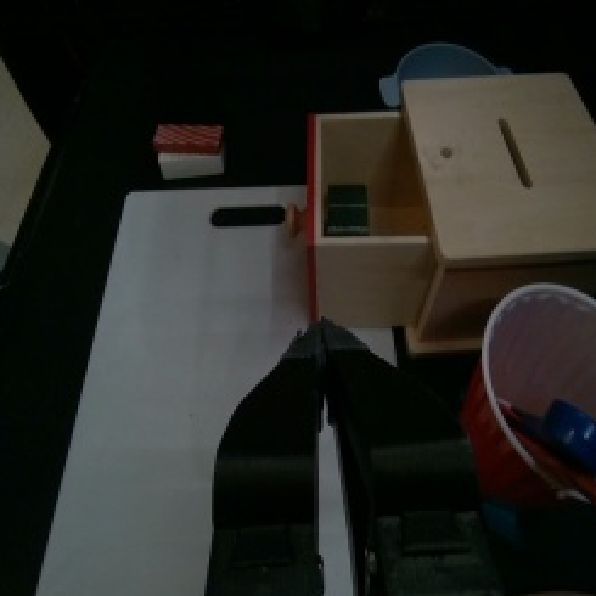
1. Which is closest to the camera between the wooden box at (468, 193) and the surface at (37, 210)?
The wooden box at (468, 193)
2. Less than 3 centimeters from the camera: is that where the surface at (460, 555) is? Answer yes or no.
No
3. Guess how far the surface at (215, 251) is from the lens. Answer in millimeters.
413 millimeters
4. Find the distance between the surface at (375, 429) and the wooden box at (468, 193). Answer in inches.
9.8 inches
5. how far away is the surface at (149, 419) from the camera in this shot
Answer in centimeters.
33.0 centimeters
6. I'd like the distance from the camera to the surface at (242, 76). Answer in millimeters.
564 millimeters
